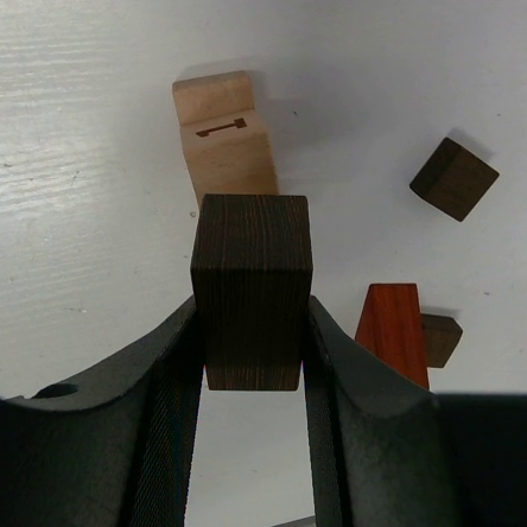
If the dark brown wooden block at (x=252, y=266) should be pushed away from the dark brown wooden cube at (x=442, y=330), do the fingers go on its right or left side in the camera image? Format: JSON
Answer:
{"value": "right"}
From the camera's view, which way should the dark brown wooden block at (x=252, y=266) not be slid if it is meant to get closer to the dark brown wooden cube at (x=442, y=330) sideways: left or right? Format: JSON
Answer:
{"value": "left"}
